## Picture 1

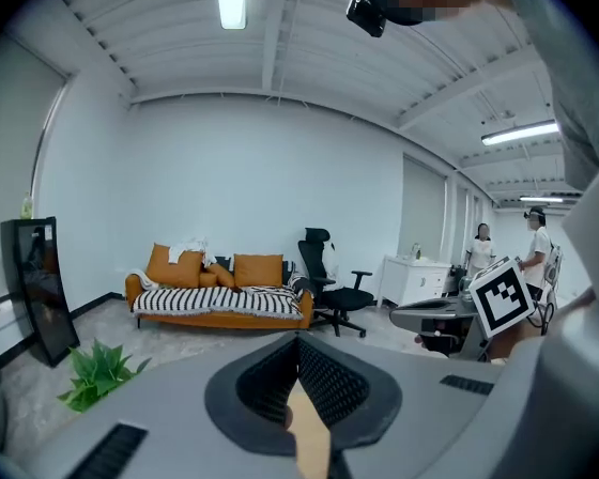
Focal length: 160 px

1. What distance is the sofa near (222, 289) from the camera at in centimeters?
143
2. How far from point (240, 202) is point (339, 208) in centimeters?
122
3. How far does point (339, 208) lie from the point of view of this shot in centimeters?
205
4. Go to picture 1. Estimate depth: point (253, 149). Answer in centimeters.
178
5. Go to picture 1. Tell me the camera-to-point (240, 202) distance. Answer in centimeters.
178
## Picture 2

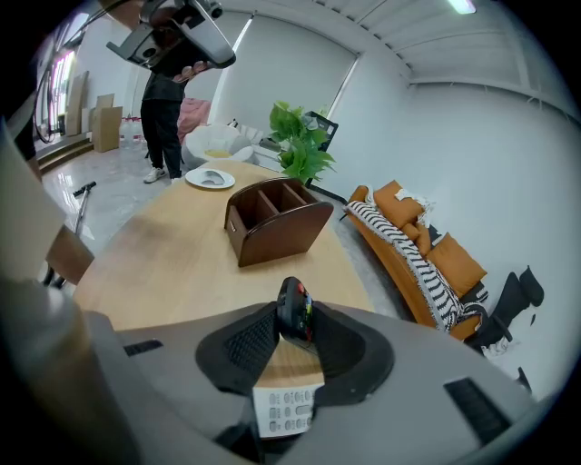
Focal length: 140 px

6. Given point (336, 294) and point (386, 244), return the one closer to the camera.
point (336, 294)
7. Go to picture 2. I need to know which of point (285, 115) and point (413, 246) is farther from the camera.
point (413, 246)
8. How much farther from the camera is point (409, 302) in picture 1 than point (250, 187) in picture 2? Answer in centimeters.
162
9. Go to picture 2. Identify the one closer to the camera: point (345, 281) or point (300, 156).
point (345, 281)
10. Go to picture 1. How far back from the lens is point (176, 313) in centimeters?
105
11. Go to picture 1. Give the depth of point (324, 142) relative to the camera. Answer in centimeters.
197
